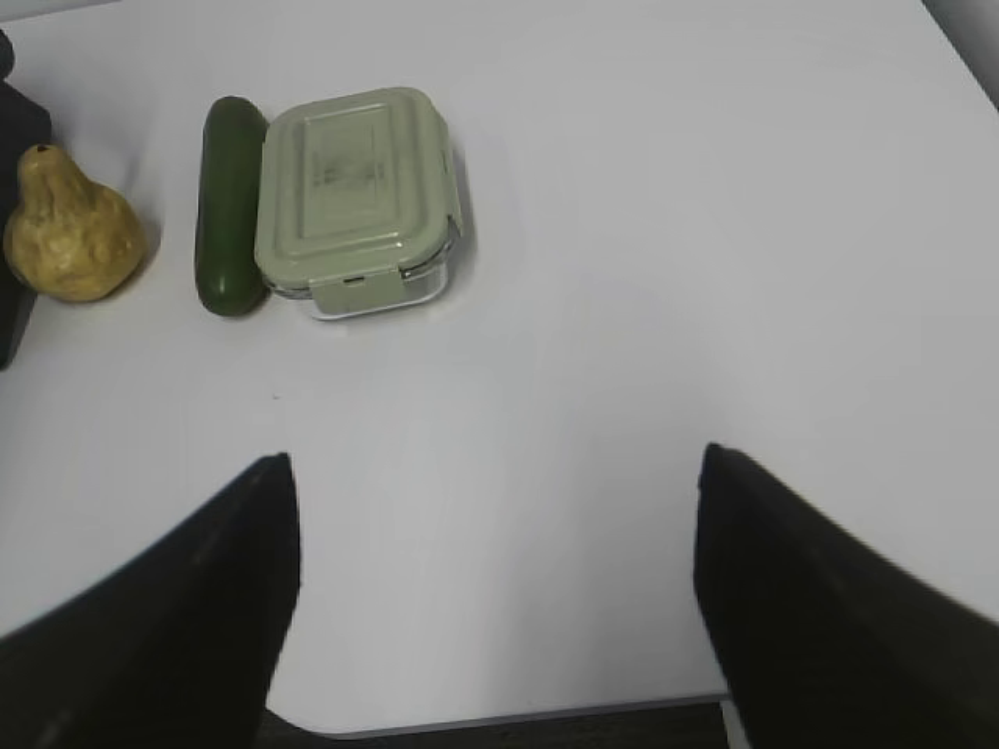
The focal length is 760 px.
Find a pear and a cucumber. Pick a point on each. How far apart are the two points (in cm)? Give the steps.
Pear: at (74, 241), depth ≈ 41.7 cm
Cucumber: at (227, 273), depth ≈ 41.3 cm
Difference in the image plane ≈ 8.5 cm
Depth difference = 41.7 - 41.3 = 0.4 cm
Straight-line distance = √(difference in the image plane² + depth difference²) = √(8.5² + 0.4²) = 8.5 cm
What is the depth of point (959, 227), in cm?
41.2
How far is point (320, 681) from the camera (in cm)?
31.9
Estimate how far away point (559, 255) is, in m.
0.435
